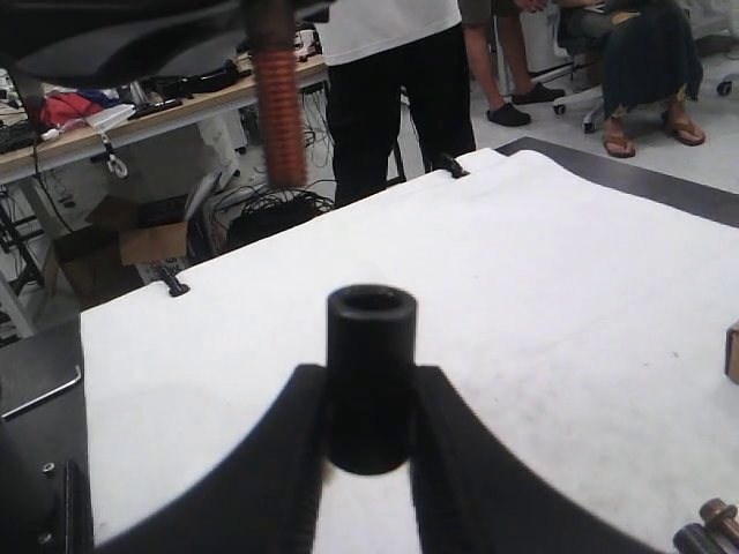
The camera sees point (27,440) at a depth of 501 millimetres.
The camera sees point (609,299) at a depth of 489 millimetres.
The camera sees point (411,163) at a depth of 2769 millimetres.
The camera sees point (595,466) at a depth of 354 millimetres.
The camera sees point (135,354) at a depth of 583 millimetres.
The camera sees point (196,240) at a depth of 2009 millimetres.
